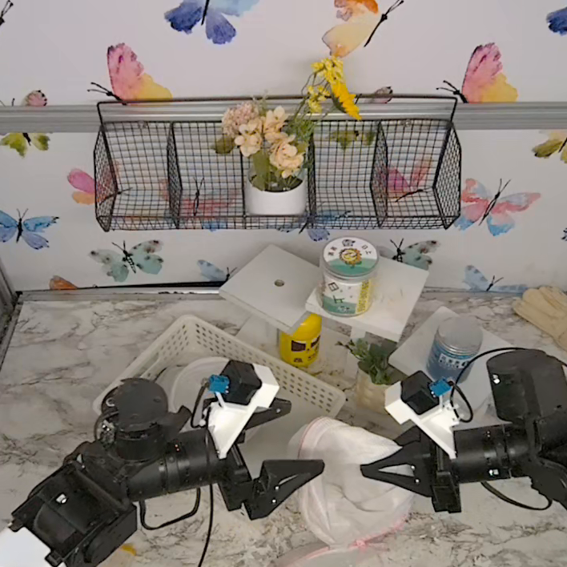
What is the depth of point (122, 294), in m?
1.278
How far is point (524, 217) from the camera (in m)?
1.135
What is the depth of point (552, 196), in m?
1.106
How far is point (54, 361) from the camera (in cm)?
114.0
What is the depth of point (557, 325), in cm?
117.9
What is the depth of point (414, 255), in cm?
122.6
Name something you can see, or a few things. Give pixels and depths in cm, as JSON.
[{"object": "white tiered shelf", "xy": [279, 287], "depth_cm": 103.3}, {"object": "small green potted plant", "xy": [373, 356], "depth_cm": 100.9}]
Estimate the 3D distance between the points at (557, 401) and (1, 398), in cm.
90.5
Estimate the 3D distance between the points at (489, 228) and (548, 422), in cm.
69.3
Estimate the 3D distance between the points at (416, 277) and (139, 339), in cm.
53.7
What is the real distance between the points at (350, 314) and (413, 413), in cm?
30.4
